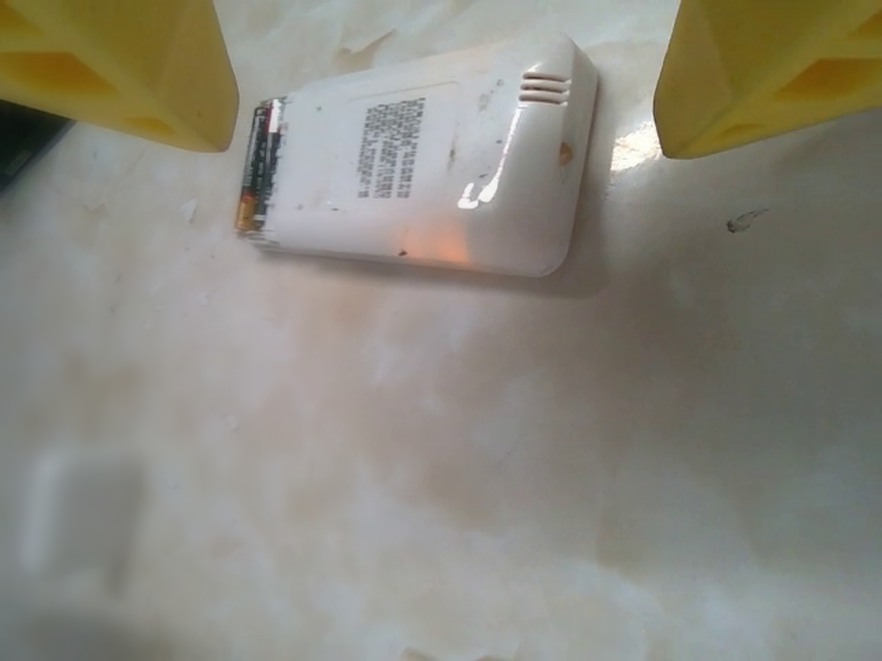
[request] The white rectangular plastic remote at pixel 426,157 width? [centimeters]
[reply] About 5.3 centimetres.
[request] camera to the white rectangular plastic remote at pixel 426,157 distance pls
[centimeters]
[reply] About 13.2 centimetres.
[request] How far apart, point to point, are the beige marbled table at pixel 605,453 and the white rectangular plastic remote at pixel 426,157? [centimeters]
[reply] About 8.1 centimetres.
